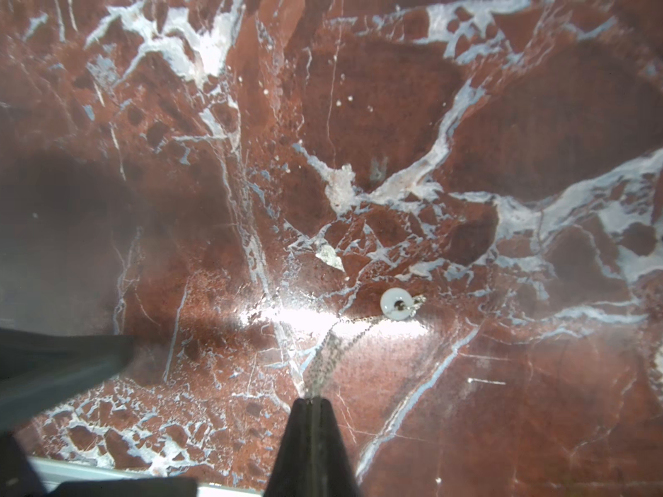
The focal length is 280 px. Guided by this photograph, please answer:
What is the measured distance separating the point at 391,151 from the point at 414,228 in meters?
0.037

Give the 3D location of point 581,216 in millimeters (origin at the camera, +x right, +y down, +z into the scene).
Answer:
(110, -13, 134)

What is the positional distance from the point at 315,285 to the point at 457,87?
0.361 ft

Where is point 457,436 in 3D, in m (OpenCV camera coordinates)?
(0.068, 0.097, 0.159)

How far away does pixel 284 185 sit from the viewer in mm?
146

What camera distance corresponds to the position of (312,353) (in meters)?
0.161

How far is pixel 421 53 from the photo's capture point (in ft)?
0.424

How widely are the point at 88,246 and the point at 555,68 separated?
26.1 centimetres

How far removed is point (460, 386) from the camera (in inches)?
6.06

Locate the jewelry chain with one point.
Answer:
[326,356]

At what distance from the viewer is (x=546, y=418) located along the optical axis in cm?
15.2

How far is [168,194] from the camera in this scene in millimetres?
154

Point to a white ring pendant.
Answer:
(388,301)

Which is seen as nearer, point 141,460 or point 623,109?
point 623,109

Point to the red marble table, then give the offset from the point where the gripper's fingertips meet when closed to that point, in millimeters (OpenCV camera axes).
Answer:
(567, 129), offset (107, -99, 34)

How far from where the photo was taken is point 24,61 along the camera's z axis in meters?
0.151

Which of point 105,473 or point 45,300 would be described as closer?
point 45,300

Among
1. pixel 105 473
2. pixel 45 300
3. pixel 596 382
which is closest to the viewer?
pixel 596 382

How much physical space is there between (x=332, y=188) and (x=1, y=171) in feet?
0.712

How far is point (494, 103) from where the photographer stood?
0.130 meters
